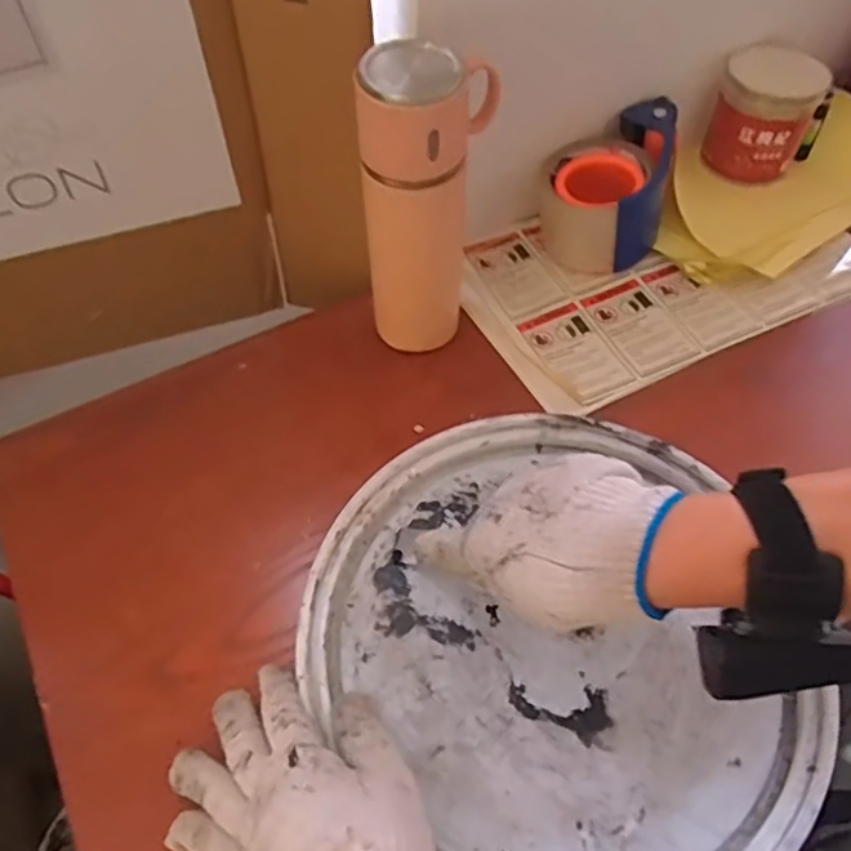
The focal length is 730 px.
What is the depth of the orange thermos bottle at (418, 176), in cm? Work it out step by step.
Edges: (426, 41), (426, 351)
Real size ≈ 21.3 cm
Apparent size = 351 - 41 = 310 px
Distance = focal length * real size / apparent size = 730 * 21.3 / 310 = 50.2 cm
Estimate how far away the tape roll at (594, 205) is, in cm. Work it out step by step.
Edges: (594, 138), (593, 275)
Real size ≈ 11.6 cm
Apparent size = sqrt((594 - 593)^2 + (275 - 138)^2) = 137 px
Distance = focal length * real size / apparent size = 730 * 11.6 / 137 = 61.8 cm
